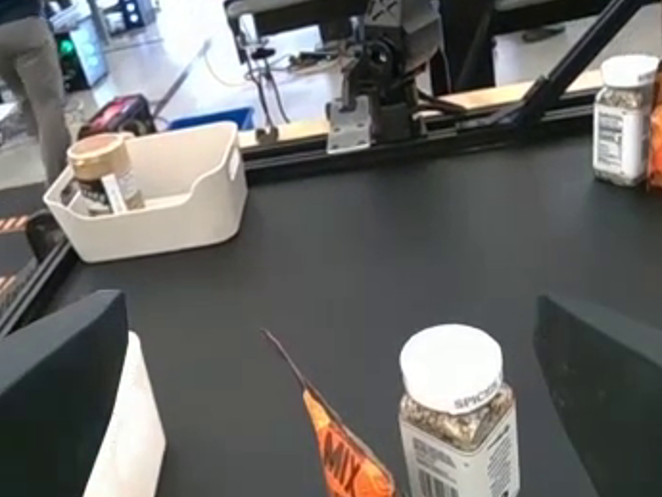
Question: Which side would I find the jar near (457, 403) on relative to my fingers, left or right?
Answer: Right.

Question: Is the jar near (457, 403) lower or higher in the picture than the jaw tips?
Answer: Lower.

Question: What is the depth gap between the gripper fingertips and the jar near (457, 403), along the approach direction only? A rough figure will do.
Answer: 12 cm.

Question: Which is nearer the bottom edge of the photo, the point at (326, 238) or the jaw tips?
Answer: The jaw tips.

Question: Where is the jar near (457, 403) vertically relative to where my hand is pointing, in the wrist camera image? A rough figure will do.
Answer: Down 11 cm.

